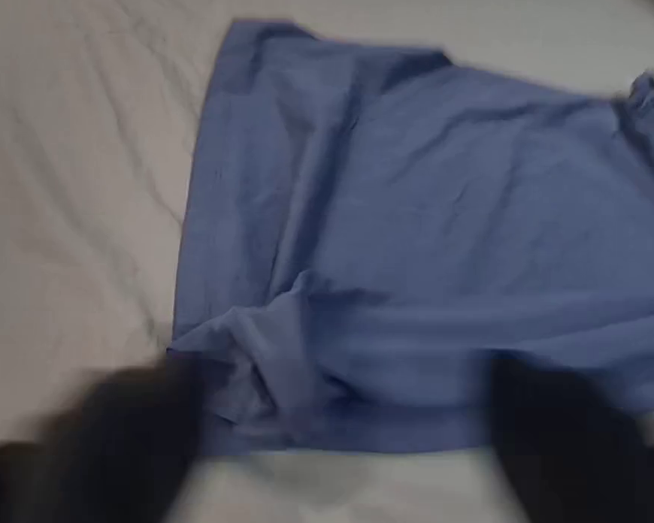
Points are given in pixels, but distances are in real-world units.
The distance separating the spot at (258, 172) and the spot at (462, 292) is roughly 15.0 centimeters.
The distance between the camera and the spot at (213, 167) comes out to 26.4 centimeters.
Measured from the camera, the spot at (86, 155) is 24.8 centimeters away.
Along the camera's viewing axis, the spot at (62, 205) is 22.9 centimeters out.
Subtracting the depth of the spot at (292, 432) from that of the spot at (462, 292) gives 6.3 centimeters.
